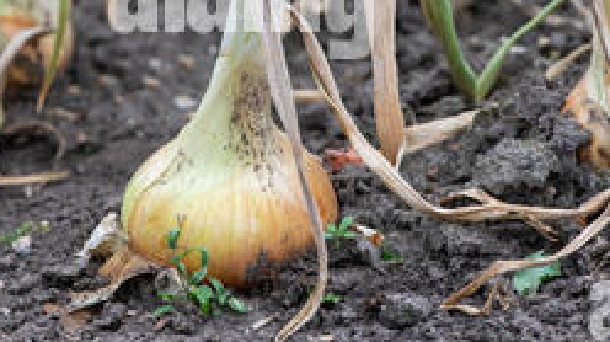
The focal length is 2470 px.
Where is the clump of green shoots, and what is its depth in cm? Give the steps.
Position in the image: (195, 284)
Opposite edges: (168, 234), (237, 313)
Size in pixels = √((237 − 168)² + (313 − 234)²) = 105 px
True size ≈ 3.8 cm
Distance from the camera = focal length × true size / size in pixels = 2470 × 3.8 / 105 = 89.4 cm
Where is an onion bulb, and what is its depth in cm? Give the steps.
Position in the image: (227, 183)
Opposite edges: (207, 271), (259, 38)
Size in pixels = √((259 − 207)² + (271 − 38)²) = 239 px
True size ≈ 8.7 cm
Distance from the camera = focal length × true size / size in pixels = 2470 × 8.7 / 239 = 89.9 cm
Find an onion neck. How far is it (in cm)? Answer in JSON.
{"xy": [242, 40], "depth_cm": 90.2}
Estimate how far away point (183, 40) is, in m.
1.175
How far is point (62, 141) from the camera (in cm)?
105.6
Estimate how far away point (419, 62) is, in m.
1.099
